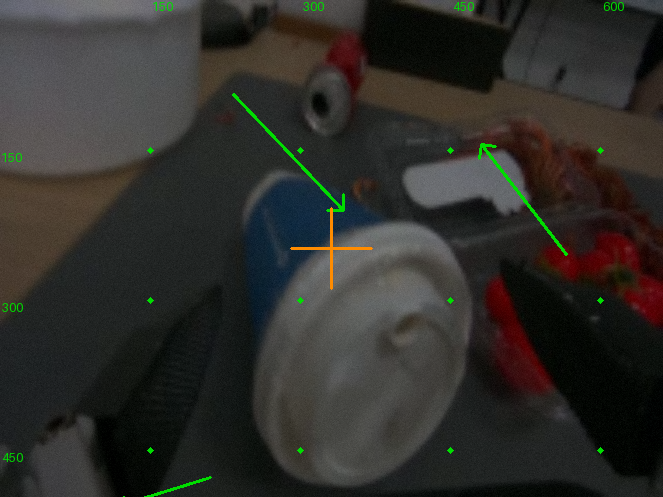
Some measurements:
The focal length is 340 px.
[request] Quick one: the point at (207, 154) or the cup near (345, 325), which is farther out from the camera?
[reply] the point at (207, 154)
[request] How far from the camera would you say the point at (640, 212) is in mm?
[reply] about 302mm
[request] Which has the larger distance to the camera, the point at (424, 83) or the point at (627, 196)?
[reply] the point at (424, 83)
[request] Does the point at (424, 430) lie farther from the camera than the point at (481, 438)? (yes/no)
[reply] no
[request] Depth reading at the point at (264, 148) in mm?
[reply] about 324mm
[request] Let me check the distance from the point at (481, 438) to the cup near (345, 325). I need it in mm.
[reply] about 113mm
